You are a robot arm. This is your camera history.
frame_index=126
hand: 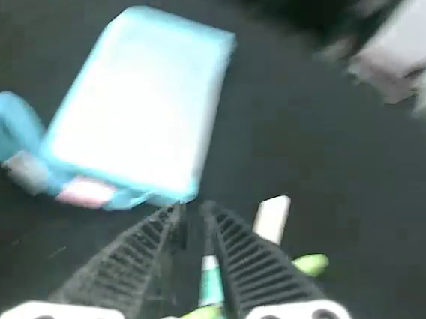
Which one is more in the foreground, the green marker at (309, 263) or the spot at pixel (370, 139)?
green marker at (309, 263)
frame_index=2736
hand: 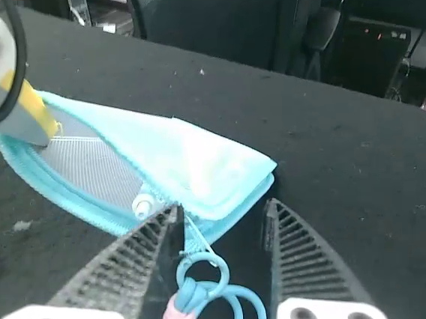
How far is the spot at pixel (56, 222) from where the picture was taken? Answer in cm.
27.5
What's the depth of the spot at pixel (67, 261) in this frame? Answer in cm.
25.2
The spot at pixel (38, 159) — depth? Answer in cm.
19.4
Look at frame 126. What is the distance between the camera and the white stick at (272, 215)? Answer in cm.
30.5
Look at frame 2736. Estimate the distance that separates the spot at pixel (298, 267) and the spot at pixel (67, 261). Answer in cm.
20.9
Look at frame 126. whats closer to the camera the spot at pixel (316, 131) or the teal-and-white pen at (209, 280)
teal-and-white pen at (209, 280)
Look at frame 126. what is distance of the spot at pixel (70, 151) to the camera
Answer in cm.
28.0
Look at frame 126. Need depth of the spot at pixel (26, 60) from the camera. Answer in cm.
30.5
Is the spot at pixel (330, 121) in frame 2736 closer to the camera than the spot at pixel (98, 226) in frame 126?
no
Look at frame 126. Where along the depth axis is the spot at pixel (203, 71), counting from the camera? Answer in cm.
35.3
